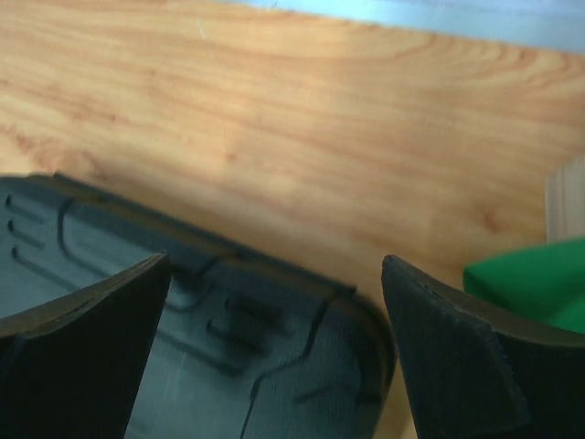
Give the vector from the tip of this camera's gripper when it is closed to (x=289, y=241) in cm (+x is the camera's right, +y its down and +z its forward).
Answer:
(0.6, -0.5, 5.7)

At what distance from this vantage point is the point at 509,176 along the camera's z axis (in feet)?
0.56

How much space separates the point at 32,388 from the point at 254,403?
93 millimetres

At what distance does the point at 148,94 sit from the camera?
0.25 metres

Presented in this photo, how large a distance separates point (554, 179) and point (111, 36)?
29.8 cm

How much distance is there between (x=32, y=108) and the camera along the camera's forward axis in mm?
282

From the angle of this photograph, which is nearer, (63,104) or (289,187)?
(289,187)

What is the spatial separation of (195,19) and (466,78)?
6.94 inches

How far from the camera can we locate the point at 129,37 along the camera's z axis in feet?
0.84

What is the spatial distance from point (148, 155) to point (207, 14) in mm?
103

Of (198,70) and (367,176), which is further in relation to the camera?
(198,70)

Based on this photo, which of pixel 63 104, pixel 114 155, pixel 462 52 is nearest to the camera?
pixel 462 52

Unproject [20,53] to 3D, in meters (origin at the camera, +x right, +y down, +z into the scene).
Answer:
(-0.223, -0.135, 0.291)

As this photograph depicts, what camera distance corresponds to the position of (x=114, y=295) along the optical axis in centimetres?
10.4

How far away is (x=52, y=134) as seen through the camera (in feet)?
0.90

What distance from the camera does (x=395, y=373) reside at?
0.601 feet

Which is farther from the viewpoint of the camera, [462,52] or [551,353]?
[462,52]

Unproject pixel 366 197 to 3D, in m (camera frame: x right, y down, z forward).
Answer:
(0.042, -0.011, 0.193)

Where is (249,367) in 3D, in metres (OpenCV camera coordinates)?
(-0.017, 0.061, 0.145)

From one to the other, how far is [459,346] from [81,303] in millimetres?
95

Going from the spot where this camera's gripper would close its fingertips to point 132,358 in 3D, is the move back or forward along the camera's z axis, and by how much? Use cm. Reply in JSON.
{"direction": "back", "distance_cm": 3.4}

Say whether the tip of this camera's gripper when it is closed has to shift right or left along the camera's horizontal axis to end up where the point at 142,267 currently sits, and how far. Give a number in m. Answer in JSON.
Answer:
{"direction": "left", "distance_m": 0.047}

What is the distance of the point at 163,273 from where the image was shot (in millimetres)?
143

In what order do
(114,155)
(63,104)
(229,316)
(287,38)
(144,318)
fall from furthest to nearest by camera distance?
(63,104) → (114,155) → (287,38) → (229,316) → (144,318)

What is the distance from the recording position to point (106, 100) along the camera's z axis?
0.845 feet

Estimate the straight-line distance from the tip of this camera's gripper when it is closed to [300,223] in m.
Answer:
0.06

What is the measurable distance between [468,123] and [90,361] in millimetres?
188
